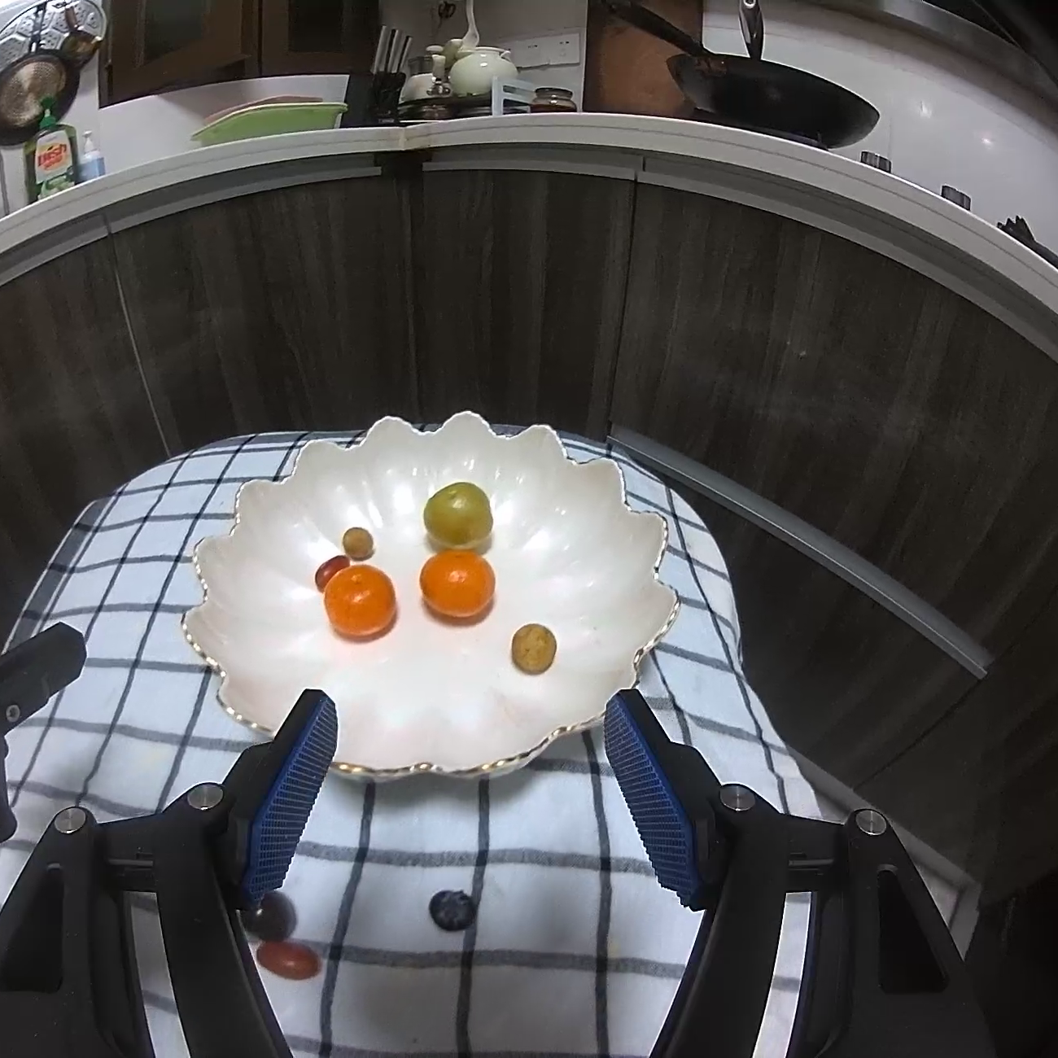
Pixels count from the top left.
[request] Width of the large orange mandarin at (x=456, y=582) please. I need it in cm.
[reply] 4.5 cm.
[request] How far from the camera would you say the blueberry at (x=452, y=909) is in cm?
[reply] 18.4 cm.
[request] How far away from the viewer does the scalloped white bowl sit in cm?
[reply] 27.7 cm.
